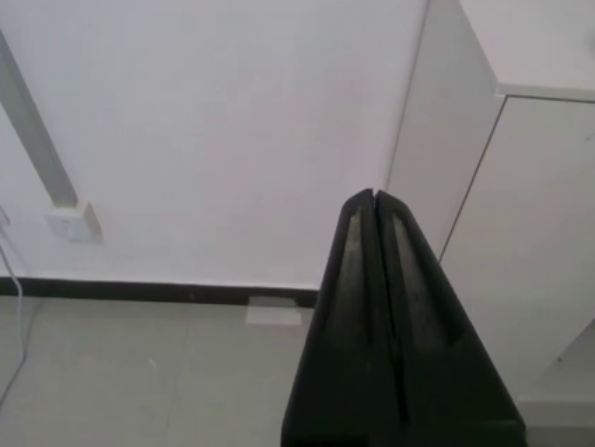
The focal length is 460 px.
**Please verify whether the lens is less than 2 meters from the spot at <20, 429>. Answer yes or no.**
Yes.

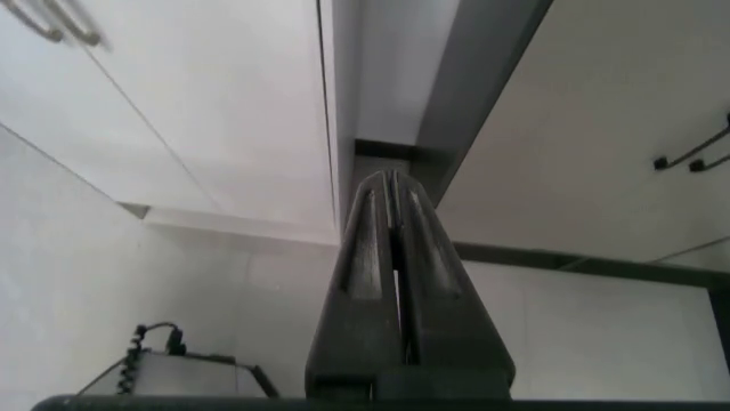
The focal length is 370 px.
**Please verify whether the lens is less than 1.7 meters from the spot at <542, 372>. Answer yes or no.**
Yes.

